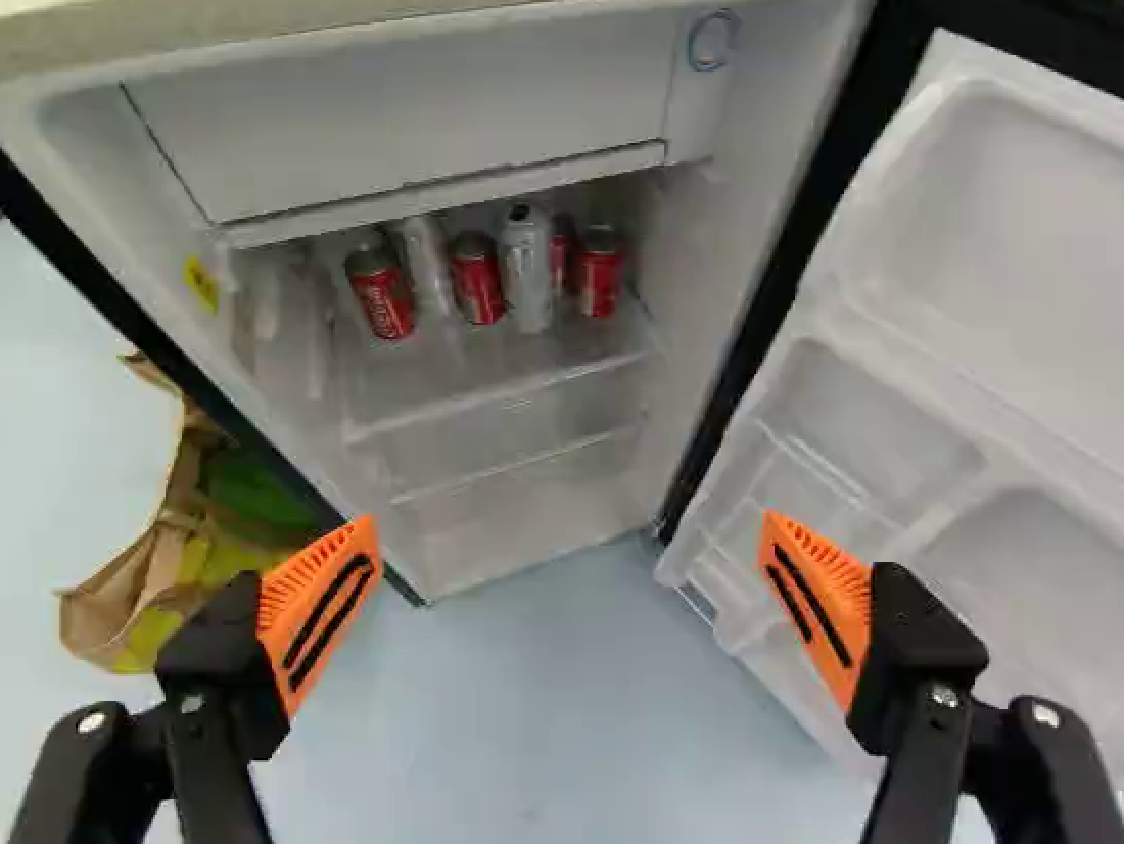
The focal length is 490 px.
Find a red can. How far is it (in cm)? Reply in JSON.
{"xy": [475, 270], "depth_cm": 55.4}
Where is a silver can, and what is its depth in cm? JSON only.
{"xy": [524, 236], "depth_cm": 50.5}
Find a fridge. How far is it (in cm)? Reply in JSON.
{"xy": [892, 154], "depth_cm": 26.3}
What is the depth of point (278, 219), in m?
0.337
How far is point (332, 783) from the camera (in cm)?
65.4
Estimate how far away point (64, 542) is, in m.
0.833
